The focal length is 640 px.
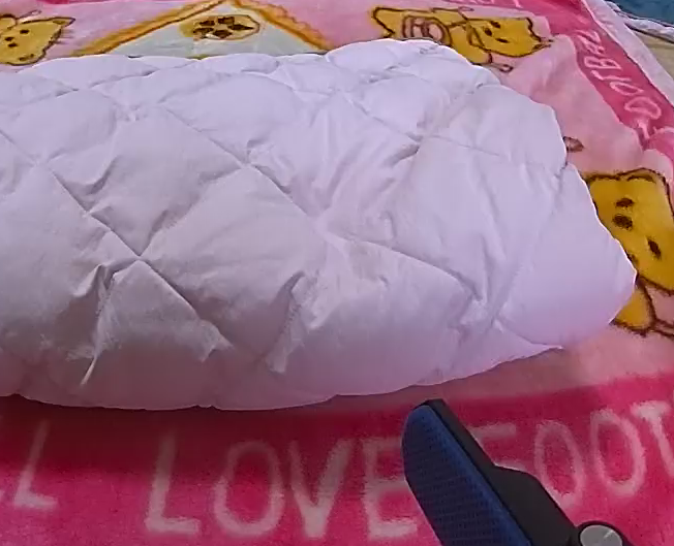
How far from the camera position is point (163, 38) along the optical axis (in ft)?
2.225

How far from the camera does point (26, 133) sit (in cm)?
29.9

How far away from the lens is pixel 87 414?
29.0cm

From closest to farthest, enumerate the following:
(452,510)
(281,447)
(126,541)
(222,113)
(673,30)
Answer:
(452,510), (126,541), (281,447), (222,113), (673,30)

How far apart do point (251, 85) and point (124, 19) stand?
0.480 meters

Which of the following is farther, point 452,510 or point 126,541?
point 126,541

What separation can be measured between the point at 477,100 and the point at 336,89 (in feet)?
0.279

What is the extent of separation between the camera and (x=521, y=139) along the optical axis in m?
0.296

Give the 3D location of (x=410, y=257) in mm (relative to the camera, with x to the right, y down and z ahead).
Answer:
(31, -6, 259)

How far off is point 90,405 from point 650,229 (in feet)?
1.241

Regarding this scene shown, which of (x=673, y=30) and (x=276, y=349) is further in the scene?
(x=673, y=30)

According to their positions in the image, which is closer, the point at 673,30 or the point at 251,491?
the point at 251,491

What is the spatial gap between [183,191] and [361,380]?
0.115m

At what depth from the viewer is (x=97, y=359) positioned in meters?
0.252

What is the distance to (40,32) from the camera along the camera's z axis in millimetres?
693

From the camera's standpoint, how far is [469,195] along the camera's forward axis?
0.273 metres

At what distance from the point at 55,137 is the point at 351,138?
0.154 m

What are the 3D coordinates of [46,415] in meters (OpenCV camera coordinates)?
(-0.141, 0.074, 0.286)

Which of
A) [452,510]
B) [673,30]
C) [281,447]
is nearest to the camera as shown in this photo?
[452,510]

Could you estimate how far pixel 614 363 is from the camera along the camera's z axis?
325 mm

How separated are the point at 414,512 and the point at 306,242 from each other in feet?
0.417

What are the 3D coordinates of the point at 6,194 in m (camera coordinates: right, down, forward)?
(-0.151, -0.036, 0.262)

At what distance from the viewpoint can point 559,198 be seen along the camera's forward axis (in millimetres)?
270
